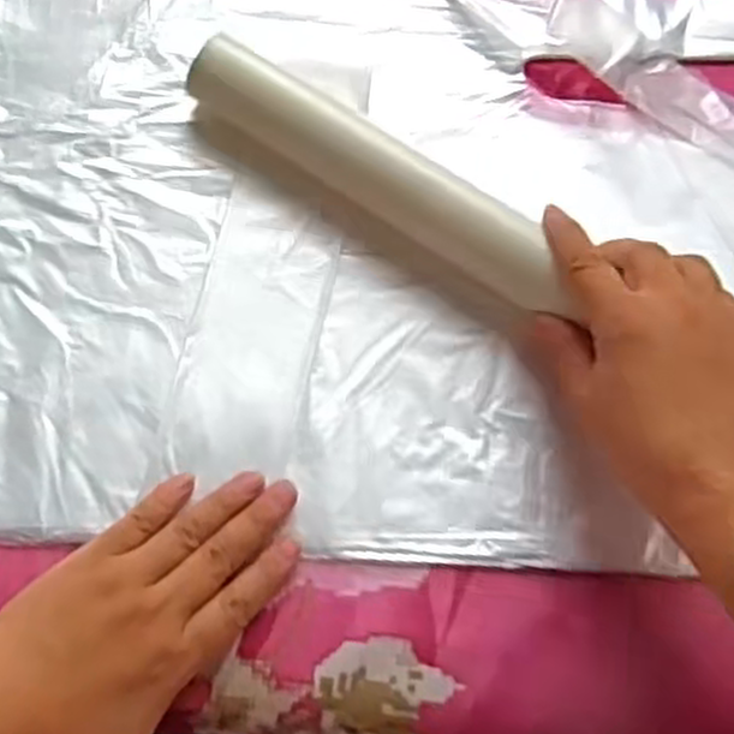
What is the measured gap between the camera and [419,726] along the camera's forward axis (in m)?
0.425

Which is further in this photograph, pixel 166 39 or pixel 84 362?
pixel 166 39

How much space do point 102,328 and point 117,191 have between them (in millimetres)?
76

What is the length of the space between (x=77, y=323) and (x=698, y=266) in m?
0.286

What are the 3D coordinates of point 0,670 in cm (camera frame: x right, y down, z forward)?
(-14.4, 11.8, 36.7)

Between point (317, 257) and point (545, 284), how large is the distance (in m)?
0.109

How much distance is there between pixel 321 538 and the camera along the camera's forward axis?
0.431 m

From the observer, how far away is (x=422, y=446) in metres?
0.449

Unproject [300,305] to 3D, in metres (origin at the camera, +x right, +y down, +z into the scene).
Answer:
(-0.033, -0.031, 0.460)

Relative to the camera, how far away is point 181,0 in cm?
49.4

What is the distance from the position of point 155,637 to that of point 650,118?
0.357 metres

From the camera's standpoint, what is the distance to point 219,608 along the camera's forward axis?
0.407m

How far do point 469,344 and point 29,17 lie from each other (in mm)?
301

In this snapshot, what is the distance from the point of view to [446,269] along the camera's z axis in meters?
0.465

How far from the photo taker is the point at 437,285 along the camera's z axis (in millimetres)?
470

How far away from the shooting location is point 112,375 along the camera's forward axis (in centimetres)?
43.9

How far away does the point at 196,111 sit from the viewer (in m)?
0.482

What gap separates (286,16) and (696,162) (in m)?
0.231

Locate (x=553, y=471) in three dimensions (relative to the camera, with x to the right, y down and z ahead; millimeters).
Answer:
(82, 45, 454)
